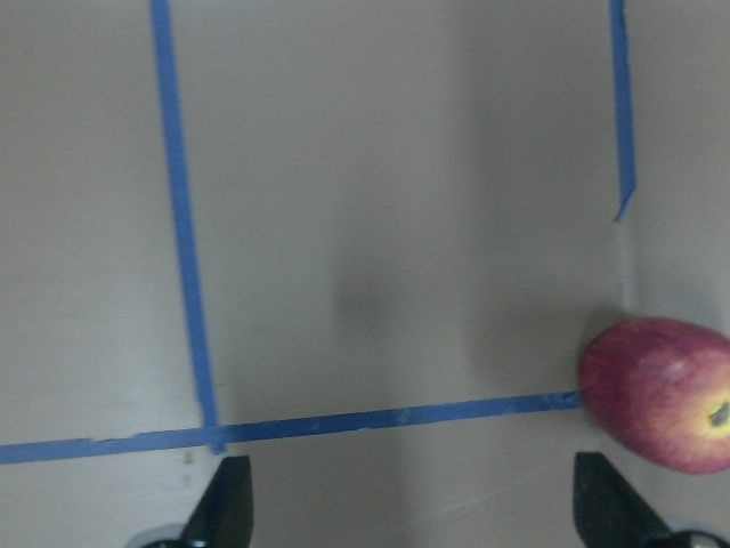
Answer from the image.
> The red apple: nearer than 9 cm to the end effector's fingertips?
no
